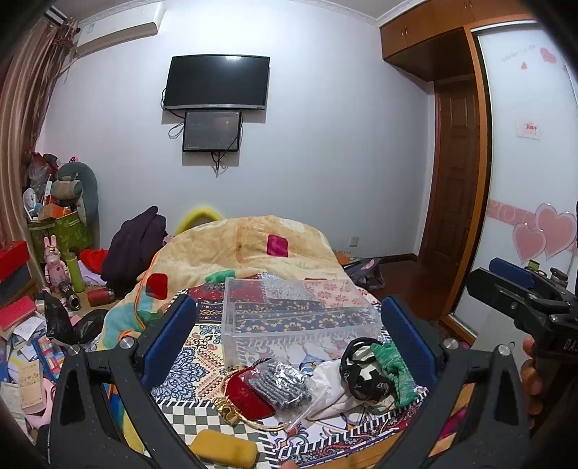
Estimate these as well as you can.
Need to know the nearer one: the beige quilt located at column 246, row 249 or the plastic bag located at column 280, row 384. Return JSON. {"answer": "plastic bag"}
Depth reading at the black-and-white hat located at column 363, row 375? (in cm) Return JSON. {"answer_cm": 21.1}
Which lies at the greater depth: the green knit glove located at column 394, row 368 or the spot at column 321, row 339? Return JSON. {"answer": "spot at column 321, row 339"}
Let me know the depth of the spot at column 385, row 136. (in cm) Return JSON. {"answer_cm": 170.6}
